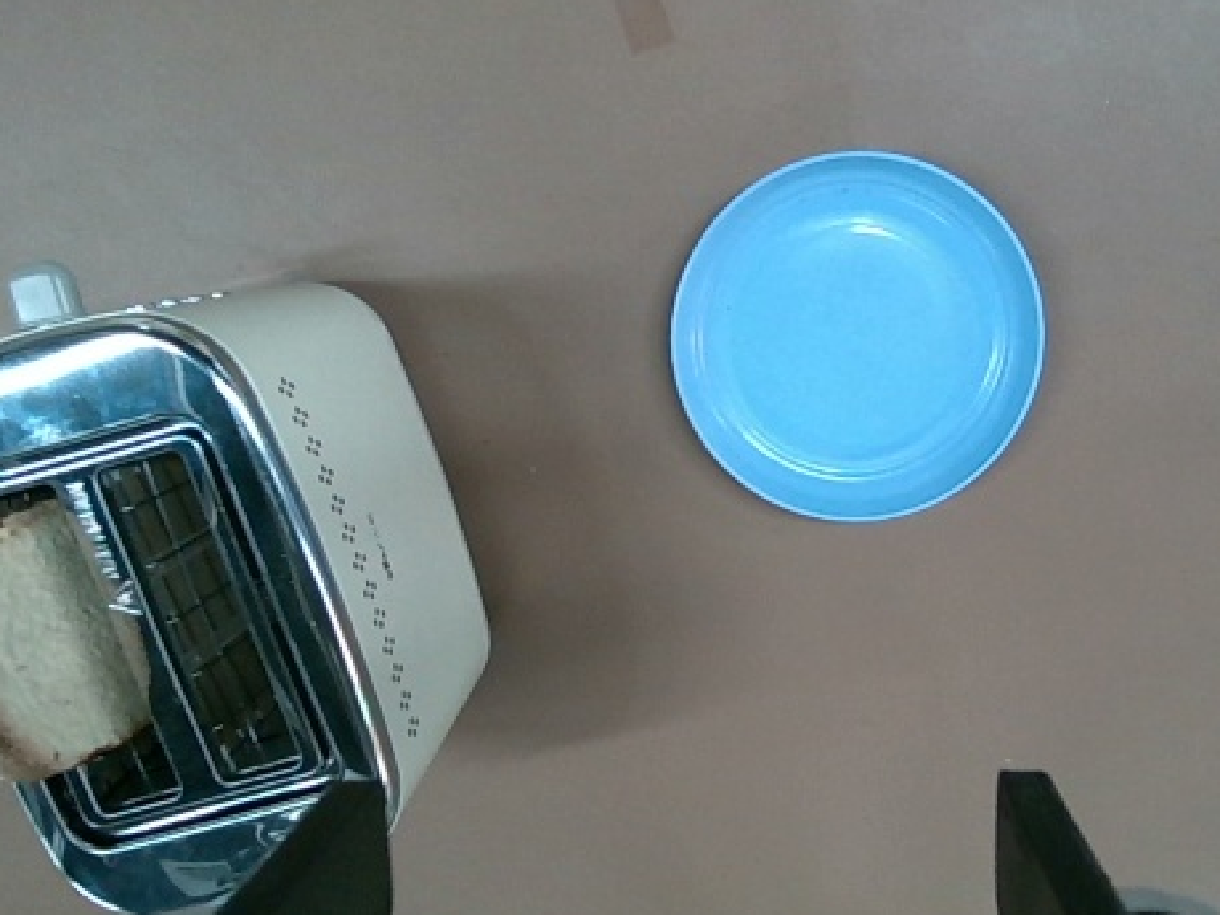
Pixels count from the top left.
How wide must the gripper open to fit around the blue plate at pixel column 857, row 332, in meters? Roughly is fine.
0.20 m.
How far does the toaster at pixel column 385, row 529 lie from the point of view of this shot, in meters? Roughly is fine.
0.47 m.
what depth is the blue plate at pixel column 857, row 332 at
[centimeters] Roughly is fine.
56 cm.
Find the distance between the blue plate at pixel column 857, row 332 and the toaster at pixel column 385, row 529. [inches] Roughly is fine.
10 in.
